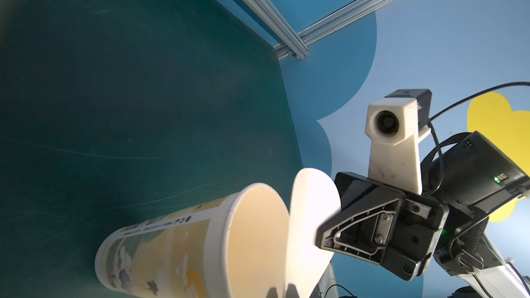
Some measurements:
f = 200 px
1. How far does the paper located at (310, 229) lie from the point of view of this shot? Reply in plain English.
Relative to the camera, the paper located at (310, 229) sits at a depth of 14.4cm.
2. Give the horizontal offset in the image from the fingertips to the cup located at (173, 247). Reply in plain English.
The lateral shift required before the jaws line up with the cup located at (173, 247) is 6.9cm left.
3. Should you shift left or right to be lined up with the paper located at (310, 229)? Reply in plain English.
To bring the tool in line with the paper located at (310, 229), nudge it right.
